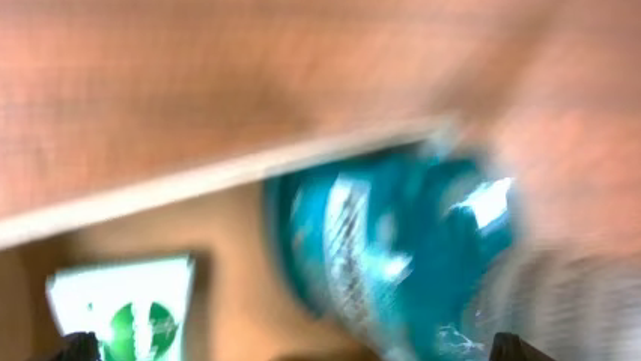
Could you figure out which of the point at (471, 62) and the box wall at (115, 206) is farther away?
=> The point at (471, 62)
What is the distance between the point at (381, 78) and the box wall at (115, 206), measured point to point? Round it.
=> 6 inches
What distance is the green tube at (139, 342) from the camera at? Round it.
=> 8 inches
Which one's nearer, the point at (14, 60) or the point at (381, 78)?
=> The point at (14, 60)
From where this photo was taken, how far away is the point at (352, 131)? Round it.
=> 10 inches
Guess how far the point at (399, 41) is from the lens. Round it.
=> 10 inches
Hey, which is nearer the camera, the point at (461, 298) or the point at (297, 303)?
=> The point at (461, 298)
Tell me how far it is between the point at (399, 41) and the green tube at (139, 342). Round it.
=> 8 inches
